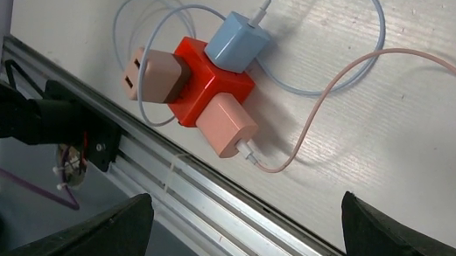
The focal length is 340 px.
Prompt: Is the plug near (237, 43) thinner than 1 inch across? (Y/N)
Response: N

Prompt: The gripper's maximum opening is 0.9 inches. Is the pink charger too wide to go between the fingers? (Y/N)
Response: Y

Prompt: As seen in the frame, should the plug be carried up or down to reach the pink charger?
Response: down

